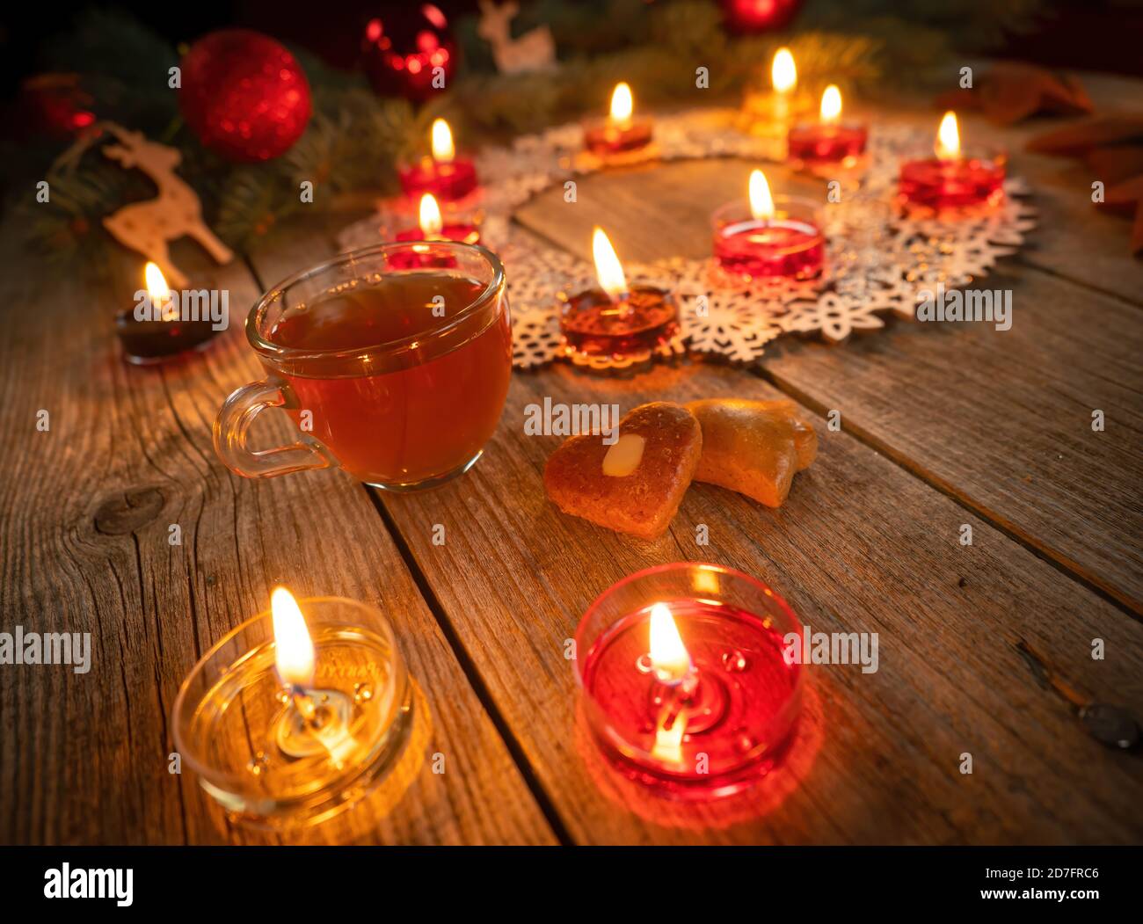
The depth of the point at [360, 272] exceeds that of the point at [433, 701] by 6.4 centimetres.
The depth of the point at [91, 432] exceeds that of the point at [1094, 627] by 9.8 centimetres.
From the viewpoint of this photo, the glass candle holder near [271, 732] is 20.8 centimetres away.
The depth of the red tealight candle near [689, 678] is 20.4 centimetres.
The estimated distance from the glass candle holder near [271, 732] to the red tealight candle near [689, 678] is 7.5 centimetres.
